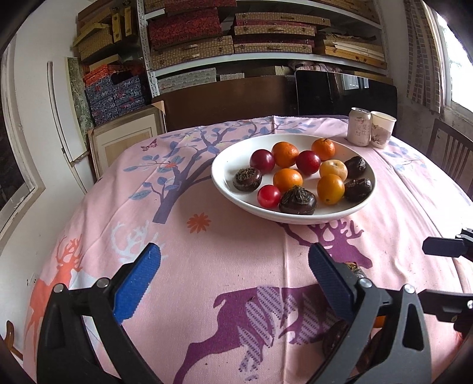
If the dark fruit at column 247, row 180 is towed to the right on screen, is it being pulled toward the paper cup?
yes

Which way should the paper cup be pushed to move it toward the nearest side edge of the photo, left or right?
right

